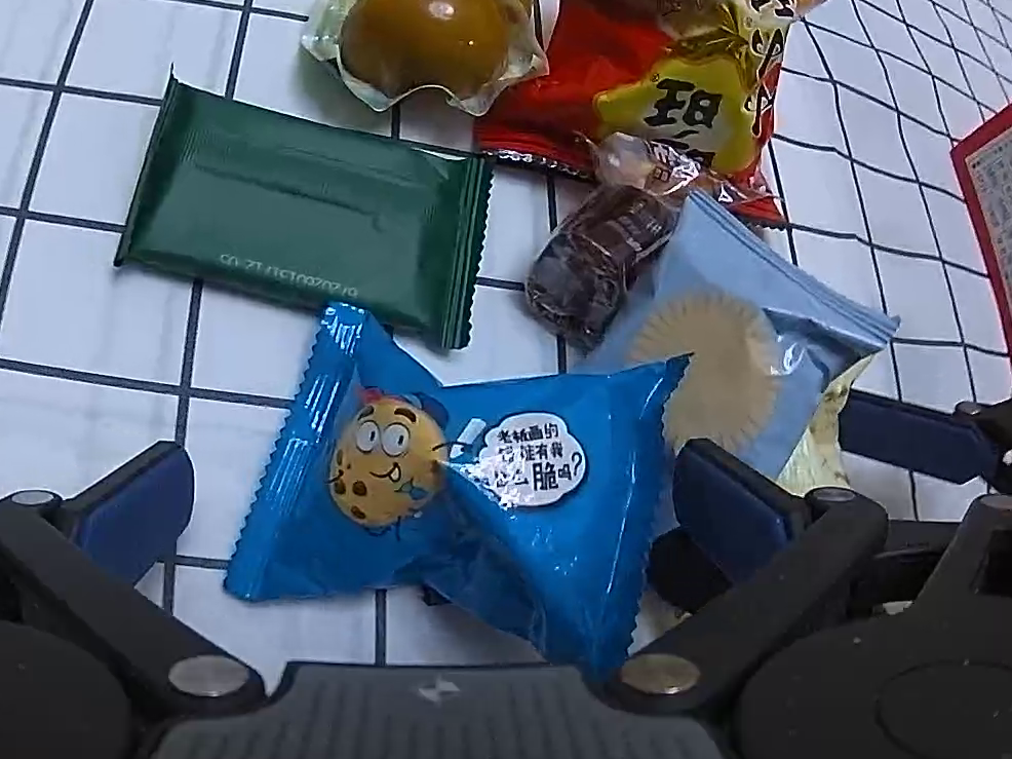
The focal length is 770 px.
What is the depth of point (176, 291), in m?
0.176
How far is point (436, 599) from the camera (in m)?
0.164
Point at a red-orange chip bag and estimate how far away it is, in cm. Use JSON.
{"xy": [679, 5], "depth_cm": 19.3}
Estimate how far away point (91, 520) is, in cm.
9.9
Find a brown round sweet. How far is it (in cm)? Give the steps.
Position in the image: (429, 28)
Edges: (342, 31), (510, 36)
Apparent span = sqrt((510 - 342)^2 + (36 - 31)^2) = 168 px
Actual span ≈ 4.6 cm
Distance = focal length * actual span / apparent span = 770 * 4.6 / 168 = 21.1 cm
